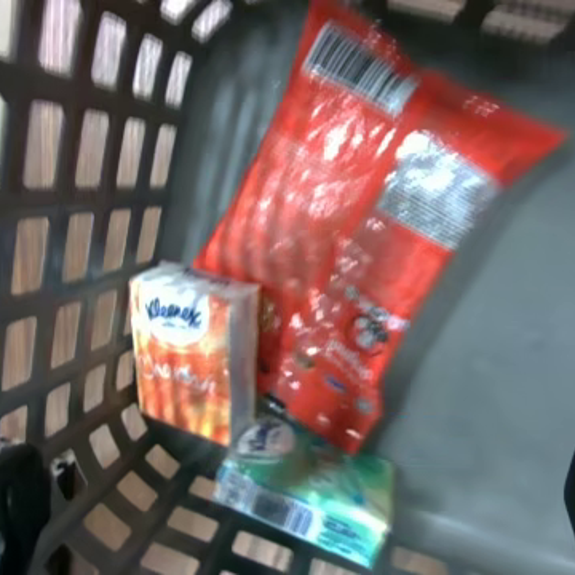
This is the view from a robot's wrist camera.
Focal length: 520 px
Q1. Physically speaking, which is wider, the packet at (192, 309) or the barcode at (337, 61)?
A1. packet

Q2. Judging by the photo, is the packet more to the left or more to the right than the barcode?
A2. left

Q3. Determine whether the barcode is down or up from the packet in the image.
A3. up

